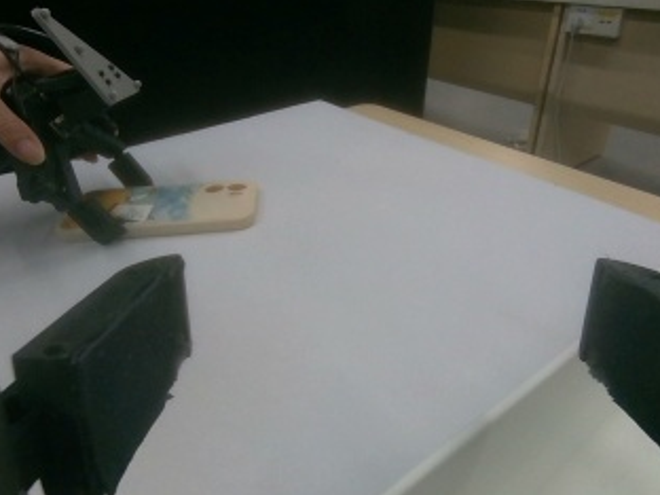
Q: What's the camera's distance to pixel (269, 259)? Measure in cm. Leave out the unit.
A: 35.7
Q: What's the distance to pixel (538, 123) from the camera position? Measure in cm. Leave out the unit.
A: 174.3
Q: distance from camera to the case at pixel (189, 208)? Measure in cm. Leave out the unit.
A: 41.1
